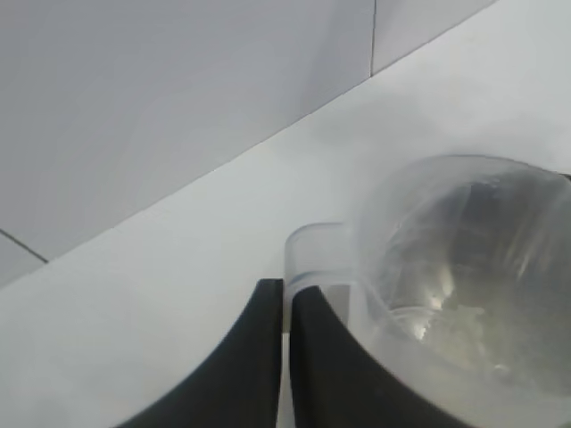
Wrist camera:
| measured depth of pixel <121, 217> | 17.8 in |
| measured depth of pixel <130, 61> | 13.3 in |
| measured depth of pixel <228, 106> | 16.9 in |
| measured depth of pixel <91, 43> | 12.2 in |
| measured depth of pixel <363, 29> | 18.2 in |
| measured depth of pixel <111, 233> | 17.8 in |
